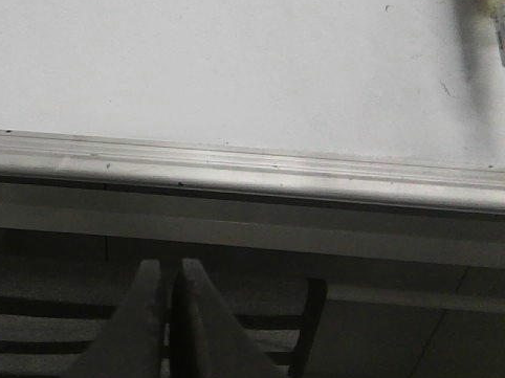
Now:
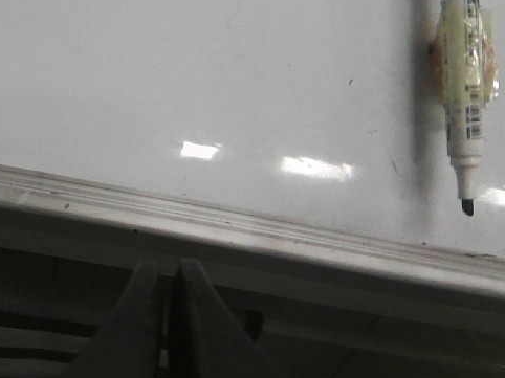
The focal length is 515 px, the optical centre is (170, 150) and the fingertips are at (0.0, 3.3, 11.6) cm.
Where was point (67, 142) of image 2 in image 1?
[102, 103]
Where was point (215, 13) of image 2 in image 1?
out of view
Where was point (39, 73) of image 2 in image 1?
[67, 39]
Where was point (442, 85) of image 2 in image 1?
out of view
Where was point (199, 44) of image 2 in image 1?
out of view
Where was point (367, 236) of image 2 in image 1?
[427, 165]
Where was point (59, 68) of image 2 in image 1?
[86, 31]
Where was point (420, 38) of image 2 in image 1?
out of view
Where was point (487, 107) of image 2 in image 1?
out of view
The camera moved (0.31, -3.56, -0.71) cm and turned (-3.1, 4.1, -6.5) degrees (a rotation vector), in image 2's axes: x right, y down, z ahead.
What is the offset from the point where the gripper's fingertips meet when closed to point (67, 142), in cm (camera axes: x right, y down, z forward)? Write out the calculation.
Match in image 1: (102, 103)
Lens distortion: small
Corrected for the turn = (102, 103) rotated by (3.1, -4.1, 6.5) degrees = (71, 64)
Parallax in y = 64 - 142 = -78 px
Pixels from centre = 64 - 150 = -86 px
Depth = (focal length · move down - pixels from centre · move ahead) / parallax = (515 · (-3.56) - (-86) · (-0.71)) / (-78) = (-1833.4 - 61.06) / (-78) = -1894.46 / (-78) = 24.3 cm
Right of the camera = (x - centre x) · depth / focal length = (67 - 170) · 24.3 / 515 = -4.9 cm
Down from the camera = (y - centre y) · depth / focal length = (142 - 150) · 24.3 / 515 = -0.4 cm
Offset = (right, down, depth) - fingertips = (-4.9, -0.4, 24.3) - (0.0, 3.3, 11.6) = (-4.9, -3.7, 12.7) cm
Between the fingers? no
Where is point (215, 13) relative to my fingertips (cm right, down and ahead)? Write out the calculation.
Match in image 1: out of view, so can't triangulate
Estimated depth ≈ 24.6 cm
Right of the camera = (x - centre x) · depth / focal length = (215 - 170) · 24.6 / 515 = 2.1 cm
Down from the camera = (y - centre y) · depth / focal length = (13 - 150) · 24.6 / 515 = -6.5 cm
Offset = (right, down, depth) - fingertips = (2.1, -6.5, 24.6) - (0.0, 3.3, 11.6) = (2.1, -9.8, 13.0) cm
Between the fingers? no
